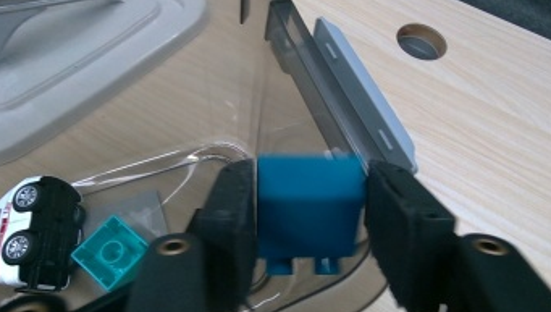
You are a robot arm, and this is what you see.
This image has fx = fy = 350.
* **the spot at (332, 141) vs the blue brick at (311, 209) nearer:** blue brick at (311, 209)
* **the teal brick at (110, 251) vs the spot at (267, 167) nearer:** spot at (267, 167)
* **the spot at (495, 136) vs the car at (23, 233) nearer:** car at (23, 233)
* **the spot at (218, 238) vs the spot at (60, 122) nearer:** spot at (218, 238)
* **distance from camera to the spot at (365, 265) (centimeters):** 9.2
